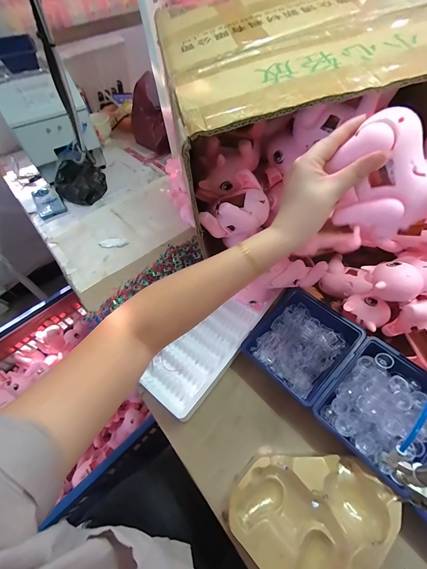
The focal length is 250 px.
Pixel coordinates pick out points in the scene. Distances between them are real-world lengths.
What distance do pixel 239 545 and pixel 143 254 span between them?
59.0 centimetres

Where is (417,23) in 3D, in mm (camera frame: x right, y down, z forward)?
(253, -323, 314)

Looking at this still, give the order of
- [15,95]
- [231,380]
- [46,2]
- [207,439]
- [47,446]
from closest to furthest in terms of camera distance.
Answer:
[47,446]
[207,439]
[231,380]
[15,95]
[46,2]

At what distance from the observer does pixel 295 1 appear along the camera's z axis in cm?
39.3

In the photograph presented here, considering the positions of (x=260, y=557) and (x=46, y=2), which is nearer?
(x=260, y=557)

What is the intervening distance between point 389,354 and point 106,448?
79.2 centimetres

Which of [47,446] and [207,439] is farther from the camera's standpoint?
[207,439]

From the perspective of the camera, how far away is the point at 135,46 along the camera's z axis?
1104mm

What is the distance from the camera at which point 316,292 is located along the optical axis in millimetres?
526

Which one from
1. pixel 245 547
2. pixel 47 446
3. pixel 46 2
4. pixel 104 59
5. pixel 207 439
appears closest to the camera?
pixel 47 446

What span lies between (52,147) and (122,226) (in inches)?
14.21

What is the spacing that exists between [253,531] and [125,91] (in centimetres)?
156.9

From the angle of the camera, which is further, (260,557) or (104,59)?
(104,59)

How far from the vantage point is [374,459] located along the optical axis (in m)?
0.345

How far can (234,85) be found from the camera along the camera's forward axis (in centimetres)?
30.6

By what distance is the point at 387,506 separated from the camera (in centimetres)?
32.0

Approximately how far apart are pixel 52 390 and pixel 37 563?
10.9 centimetres

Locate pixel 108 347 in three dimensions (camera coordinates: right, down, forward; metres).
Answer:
(-0.107, 0.064, 0.257)

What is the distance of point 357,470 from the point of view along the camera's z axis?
35.8 centimetres

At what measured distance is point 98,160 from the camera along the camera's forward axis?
90.5cm

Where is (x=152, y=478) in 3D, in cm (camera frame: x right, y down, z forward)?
(-11.9, 37.8, 49.1)

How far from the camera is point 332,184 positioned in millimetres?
249

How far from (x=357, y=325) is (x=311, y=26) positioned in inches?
17.68
